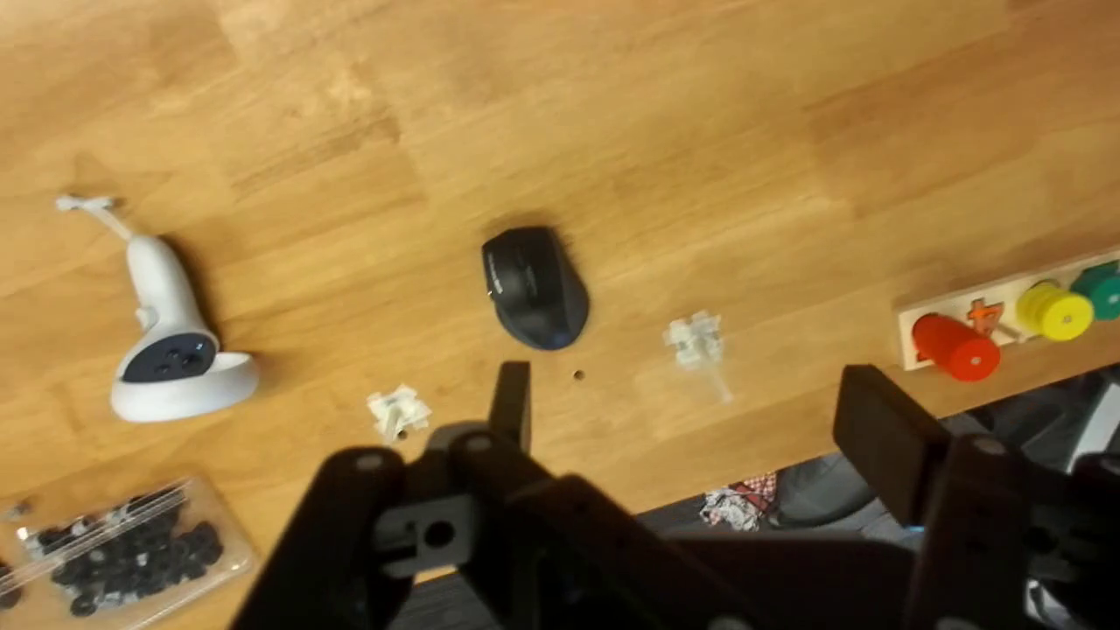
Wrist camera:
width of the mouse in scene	3 inches
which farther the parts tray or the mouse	The parts tray
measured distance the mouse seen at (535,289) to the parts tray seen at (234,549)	15 inches
